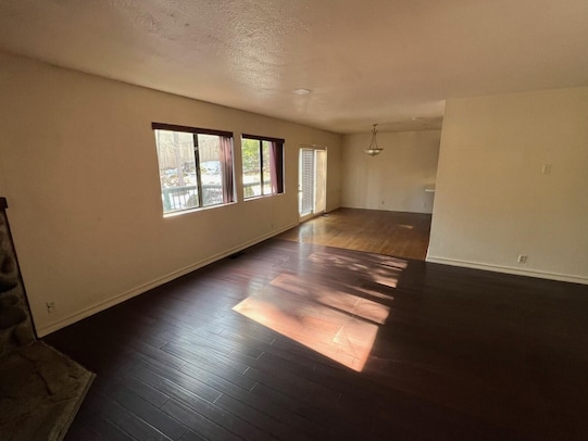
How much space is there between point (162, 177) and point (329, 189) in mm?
5769

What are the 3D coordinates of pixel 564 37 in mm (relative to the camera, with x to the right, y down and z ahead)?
(1886, -1271, 2005)

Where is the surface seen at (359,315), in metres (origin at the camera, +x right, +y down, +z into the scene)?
(0.68, 1.00, 2.87)

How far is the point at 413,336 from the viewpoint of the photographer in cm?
252

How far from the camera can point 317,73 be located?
2761 millimetres

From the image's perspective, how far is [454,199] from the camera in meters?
4.17

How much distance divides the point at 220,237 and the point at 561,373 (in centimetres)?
417

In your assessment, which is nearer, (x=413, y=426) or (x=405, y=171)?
(x=413, y=426)

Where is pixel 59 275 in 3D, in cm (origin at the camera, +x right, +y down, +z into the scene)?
(-223, 53, 261)

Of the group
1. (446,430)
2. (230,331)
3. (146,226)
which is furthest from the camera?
(146,226)

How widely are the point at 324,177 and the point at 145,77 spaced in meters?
5.98

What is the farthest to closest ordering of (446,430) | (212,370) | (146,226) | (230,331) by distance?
1. (146,226)
2. (230,331)
3. (212,370)
4. (446,430)

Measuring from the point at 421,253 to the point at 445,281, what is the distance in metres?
1.17

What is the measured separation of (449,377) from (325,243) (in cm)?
353

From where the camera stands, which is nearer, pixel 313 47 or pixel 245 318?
pixel 313 47

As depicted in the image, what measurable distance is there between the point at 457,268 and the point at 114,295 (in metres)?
4.59

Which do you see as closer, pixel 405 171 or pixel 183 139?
pixel 183 139

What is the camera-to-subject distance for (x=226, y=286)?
3.57m

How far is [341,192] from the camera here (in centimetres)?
954

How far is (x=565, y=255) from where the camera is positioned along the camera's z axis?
371 cm

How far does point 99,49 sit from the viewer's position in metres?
2.14

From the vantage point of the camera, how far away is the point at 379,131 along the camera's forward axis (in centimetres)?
844

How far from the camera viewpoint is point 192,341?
242cm
